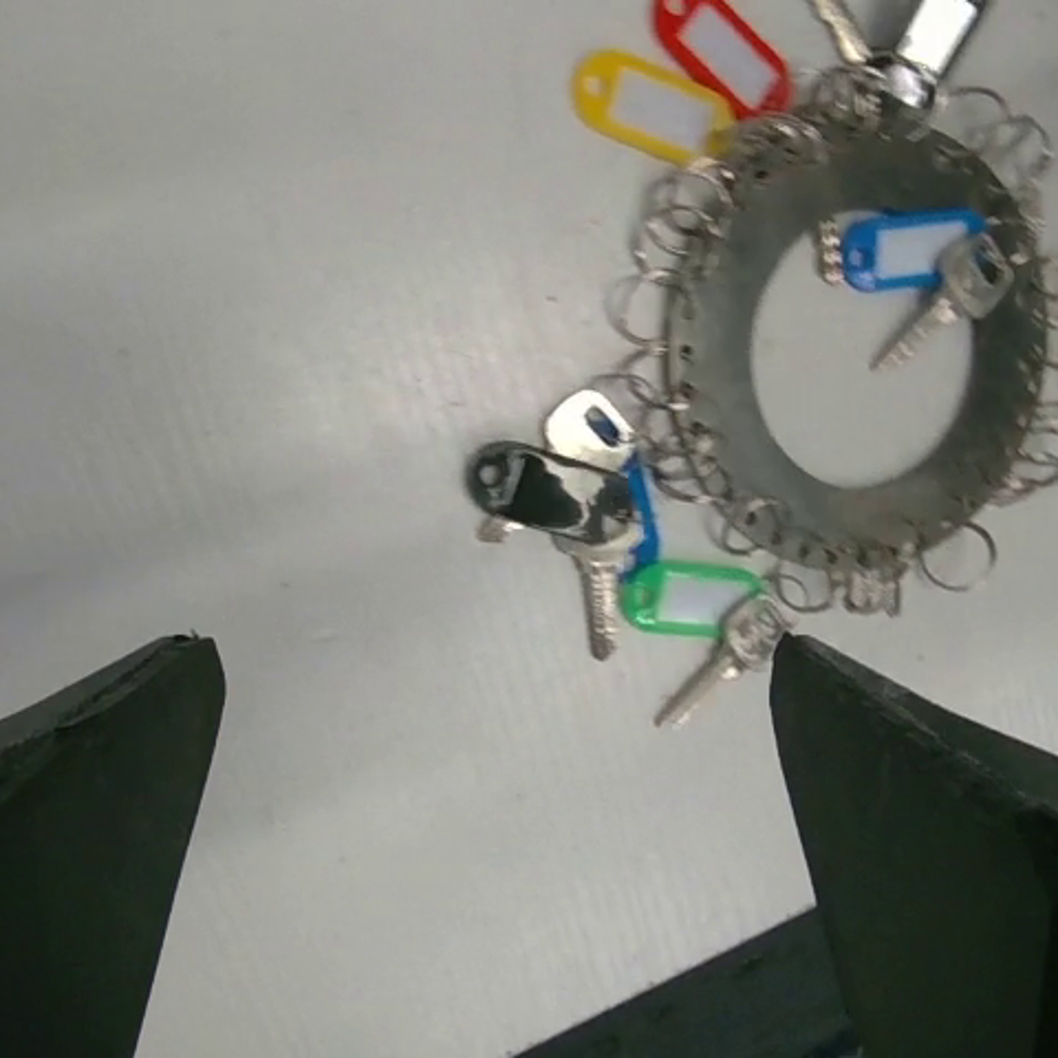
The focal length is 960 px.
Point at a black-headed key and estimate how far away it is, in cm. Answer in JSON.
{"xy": [527, 486], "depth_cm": 27.1}
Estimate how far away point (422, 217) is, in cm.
25.6
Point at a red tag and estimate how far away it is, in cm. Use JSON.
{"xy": [721, 49], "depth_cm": 27.4}
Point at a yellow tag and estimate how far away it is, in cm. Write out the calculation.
Pixel: (638, 100)
Edges: (571, 75), (710, 132)
Apparent size = √((710 - 571)² + (132 - 75)²) = 150 px
True size ≈ 4.4 cm
Distance = focal length · true size / apparent size = 960 · 4.4 / 150 = 28.2 cm
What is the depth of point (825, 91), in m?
0.284
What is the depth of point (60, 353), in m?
0.236
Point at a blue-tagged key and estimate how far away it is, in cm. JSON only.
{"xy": [902, 247], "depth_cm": 29.6}
